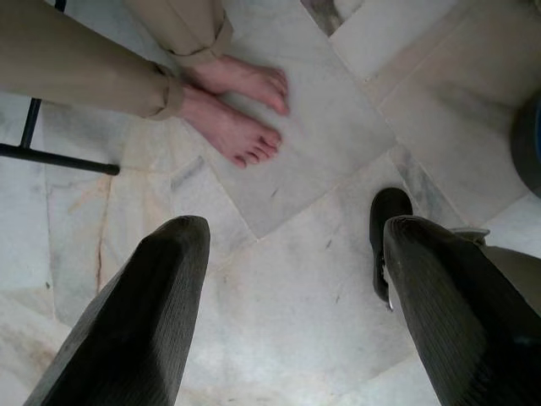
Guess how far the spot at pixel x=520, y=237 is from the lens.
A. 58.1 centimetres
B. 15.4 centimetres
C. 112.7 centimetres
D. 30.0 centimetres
A. 58.1 centimetres
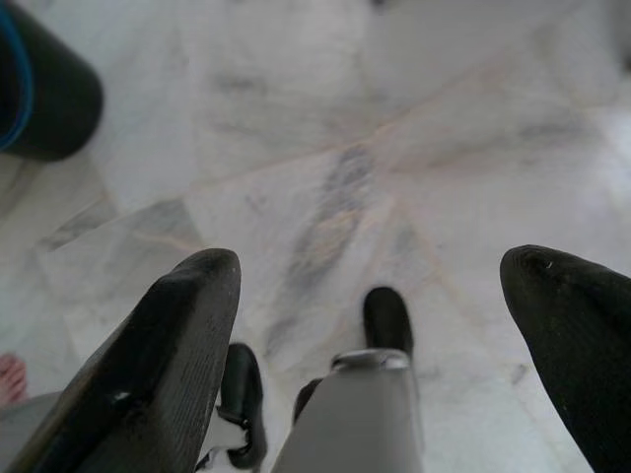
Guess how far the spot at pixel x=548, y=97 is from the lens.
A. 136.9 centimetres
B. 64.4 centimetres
B. 64.4 centimetres
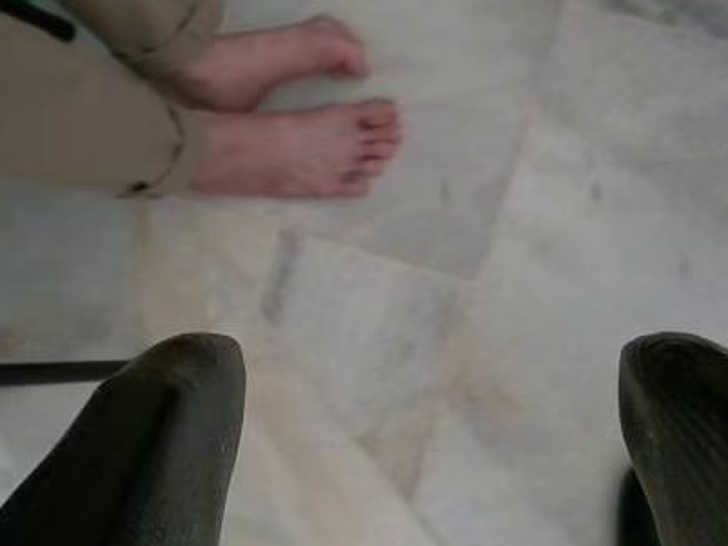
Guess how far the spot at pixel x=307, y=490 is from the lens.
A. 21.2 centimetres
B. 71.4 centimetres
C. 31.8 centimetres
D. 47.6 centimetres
B. 71.4 centimetres
